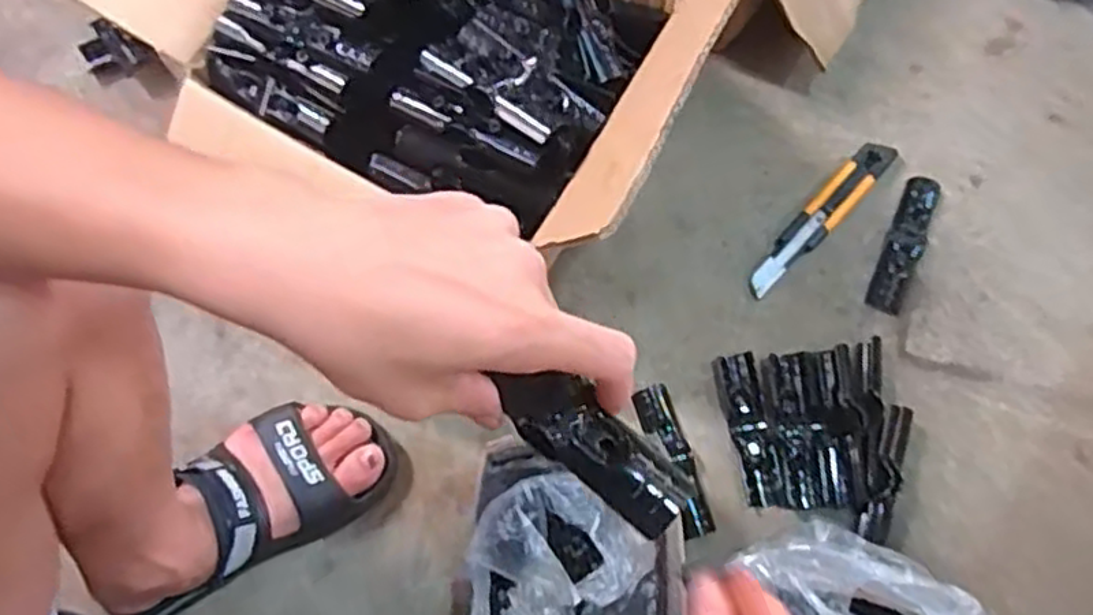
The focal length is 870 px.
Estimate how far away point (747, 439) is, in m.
0.73
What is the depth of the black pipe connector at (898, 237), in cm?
77.7
